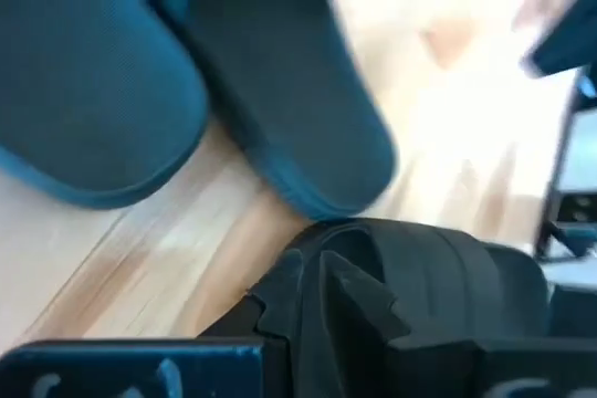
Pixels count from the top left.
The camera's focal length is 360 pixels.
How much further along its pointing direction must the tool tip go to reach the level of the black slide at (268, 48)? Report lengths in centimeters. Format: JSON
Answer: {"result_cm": 9.8}
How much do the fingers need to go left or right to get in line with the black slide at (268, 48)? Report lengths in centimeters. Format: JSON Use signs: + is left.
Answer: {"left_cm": 1.6}
